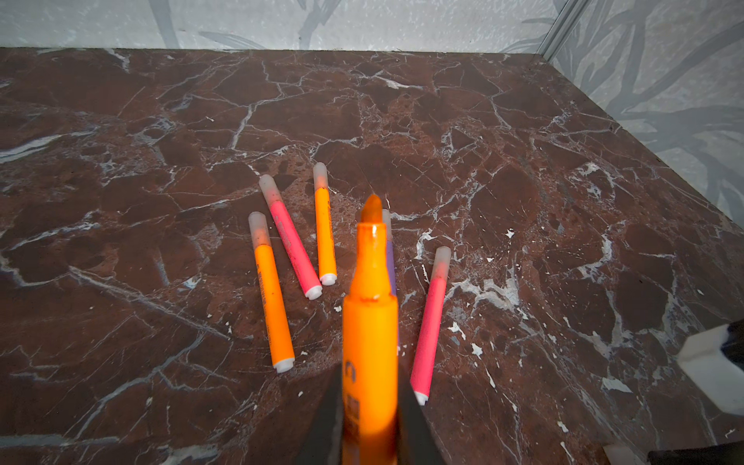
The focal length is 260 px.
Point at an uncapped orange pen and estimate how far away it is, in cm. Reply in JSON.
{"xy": [371, 342], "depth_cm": 6.5}
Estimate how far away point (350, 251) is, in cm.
25.9
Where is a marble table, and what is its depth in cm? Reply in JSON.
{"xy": [523, 202], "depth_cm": 34.2}
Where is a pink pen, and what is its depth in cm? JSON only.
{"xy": [290, 237], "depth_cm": 24.0}
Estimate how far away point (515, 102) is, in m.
0.479
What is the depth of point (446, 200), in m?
0.319
